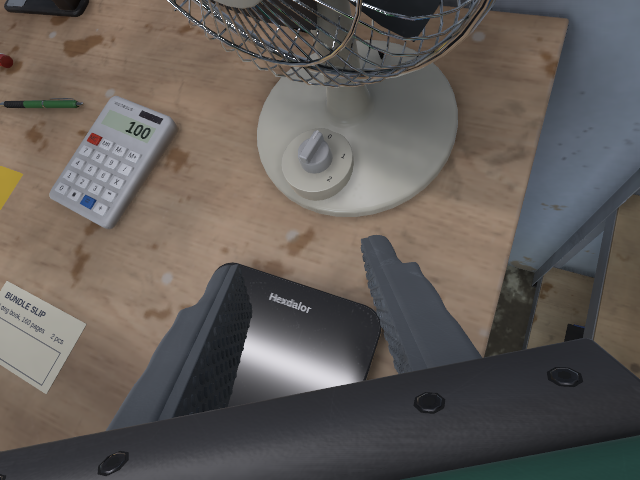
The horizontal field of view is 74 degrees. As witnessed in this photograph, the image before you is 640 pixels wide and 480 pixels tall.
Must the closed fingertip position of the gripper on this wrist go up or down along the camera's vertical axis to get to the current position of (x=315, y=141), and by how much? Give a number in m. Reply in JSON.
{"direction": "up", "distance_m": 0.105}

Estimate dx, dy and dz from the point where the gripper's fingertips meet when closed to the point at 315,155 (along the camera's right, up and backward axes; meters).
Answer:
(0.002, 0.093, -0.206)

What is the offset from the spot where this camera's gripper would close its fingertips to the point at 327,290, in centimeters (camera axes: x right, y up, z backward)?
(1.3, -3.2, -21.5)

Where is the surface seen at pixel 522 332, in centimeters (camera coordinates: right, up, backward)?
(53.6, -24.5, -112.5)

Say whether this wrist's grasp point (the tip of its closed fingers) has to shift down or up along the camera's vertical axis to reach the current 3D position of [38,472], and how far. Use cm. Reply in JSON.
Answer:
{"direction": "down", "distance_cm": 2.2}

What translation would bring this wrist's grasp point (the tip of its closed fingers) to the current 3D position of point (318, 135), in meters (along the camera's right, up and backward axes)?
(0.005, 0.110, -0.199)

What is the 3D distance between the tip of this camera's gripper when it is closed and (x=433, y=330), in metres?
0.090

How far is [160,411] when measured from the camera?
0.095 meters

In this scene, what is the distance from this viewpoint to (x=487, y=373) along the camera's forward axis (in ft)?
0.225

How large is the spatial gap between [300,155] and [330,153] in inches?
1.22

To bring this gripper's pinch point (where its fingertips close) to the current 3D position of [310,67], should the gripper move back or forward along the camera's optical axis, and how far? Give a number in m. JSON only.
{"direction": "forward", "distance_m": 0.133}

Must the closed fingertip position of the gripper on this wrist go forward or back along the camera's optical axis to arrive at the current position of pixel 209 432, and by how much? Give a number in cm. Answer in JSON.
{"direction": "back", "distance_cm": 11.6}

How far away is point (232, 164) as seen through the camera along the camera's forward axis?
1.541ft

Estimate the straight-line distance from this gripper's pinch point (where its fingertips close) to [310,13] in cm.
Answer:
20.4

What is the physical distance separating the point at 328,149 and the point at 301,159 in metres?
0.028

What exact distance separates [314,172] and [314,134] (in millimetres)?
35

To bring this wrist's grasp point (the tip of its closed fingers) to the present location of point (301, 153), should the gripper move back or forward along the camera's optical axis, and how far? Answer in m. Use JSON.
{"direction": "forward", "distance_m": 0.197}

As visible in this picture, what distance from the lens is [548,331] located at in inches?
40.22

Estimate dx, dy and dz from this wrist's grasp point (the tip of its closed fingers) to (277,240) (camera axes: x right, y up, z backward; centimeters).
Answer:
(-3.6, 1.5, -24.3)

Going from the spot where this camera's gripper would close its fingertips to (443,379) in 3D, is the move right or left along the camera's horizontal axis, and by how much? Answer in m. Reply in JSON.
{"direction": "right", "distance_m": 0.027}
